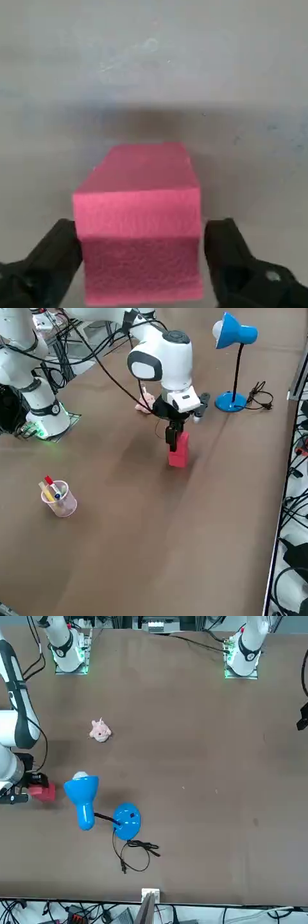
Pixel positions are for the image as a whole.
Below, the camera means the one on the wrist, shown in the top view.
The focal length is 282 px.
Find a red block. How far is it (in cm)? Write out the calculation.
Position in the image: (141, 229)
Edges: (75, 228), (201, 220)
Span in the image = sqrt((201 - 75)**2 + (228 - 220)**2) = 126 px
True span ~ 5.2 cm
Distance from the camera = focal length * true span / span in the image = 282 * 5.2 / 126 = 11.6 cm
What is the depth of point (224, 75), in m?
0.240
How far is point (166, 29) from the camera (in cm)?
23.2
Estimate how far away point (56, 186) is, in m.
0.250
